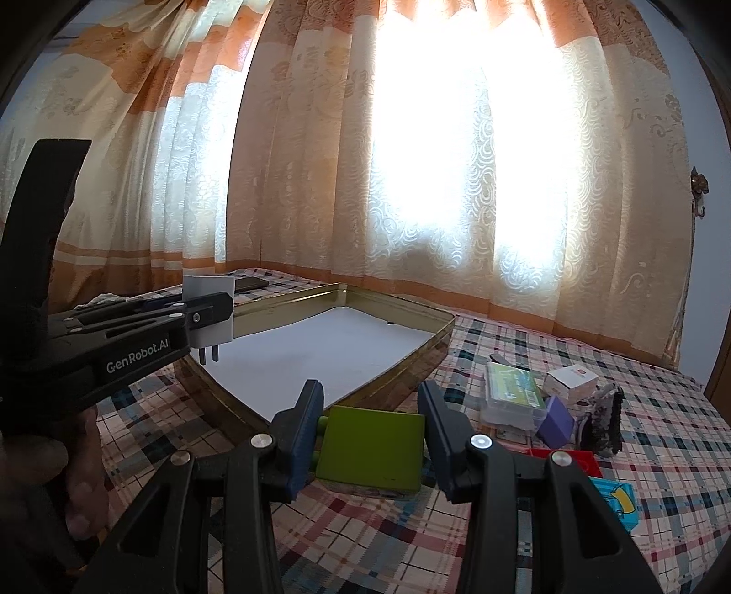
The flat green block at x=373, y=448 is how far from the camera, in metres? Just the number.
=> 0.093
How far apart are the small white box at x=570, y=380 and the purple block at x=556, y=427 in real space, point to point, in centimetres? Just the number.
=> 10.6
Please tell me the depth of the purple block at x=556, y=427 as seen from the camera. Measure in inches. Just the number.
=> 7.2
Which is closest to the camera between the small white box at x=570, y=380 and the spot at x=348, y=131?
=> small white box at x=570, y=380
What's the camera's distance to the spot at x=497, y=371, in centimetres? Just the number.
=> 23.4
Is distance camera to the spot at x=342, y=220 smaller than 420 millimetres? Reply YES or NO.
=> NO
